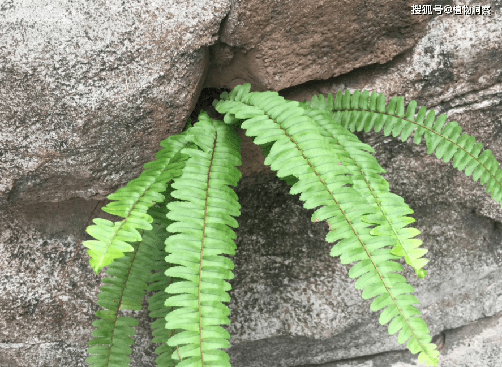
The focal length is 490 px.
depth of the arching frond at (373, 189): 42 cm
